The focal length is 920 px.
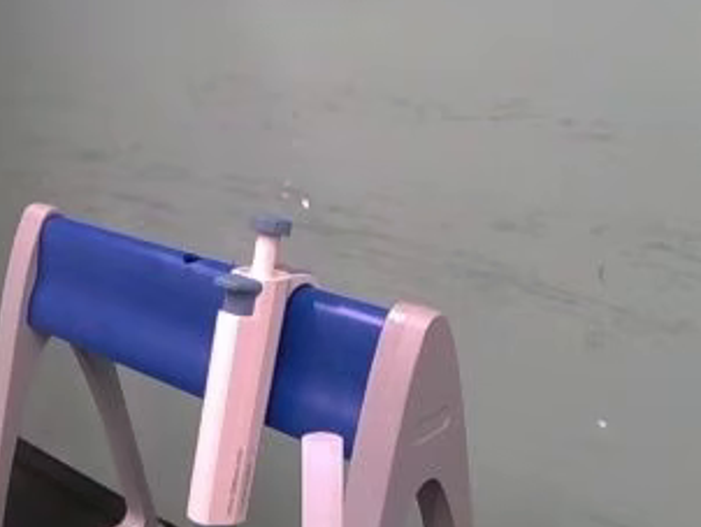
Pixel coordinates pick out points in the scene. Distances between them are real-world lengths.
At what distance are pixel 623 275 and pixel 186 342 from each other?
0.388 metres

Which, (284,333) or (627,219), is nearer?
(284,333)

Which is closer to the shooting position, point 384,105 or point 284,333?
point 284,333

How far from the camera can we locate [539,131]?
73.7cm

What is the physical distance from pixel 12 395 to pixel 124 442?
0.118 meters

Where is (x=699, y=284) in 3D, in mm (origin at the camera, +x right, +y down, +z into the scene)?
(251, 16, 687)

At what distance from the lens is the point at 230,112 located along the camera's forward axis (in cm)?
93.1

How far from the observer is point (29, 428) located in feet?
4.409

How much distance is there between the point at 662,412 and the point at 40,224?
486 mm

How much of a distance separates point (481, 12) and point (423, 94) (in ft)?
0.271

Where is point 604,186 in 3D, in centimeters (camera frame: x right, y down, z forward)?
(19.0, -5.6, 71.5)

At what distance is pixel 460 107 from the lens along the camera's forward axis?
2.538 ft

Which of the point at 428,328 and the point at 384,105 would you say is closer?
the point at 428,328

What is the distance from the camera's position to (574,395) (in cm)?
76.8

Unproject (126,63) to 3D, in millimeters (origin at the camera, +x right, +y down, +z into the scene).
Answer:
(-249, -221, 1013)

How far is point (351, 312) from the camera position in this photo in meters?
0.408

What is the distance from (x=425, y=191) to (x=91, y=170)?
0.473 m

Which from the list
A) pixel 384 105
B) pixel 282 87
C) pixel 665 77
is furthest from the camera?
pixel 282 87

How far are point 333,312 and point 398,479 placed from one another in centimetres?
7.9

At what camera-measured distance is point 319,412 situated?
1.361 feet

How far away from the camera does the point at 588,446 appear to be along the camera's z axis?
0.771m

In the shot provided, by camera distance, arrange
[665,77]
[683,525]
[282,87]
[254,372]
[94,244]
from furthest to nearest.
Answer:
[282,87]
[683,525]
[665,77]
[94,244]
[254,372]

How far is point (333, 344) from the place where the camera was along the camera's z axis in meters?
0.412
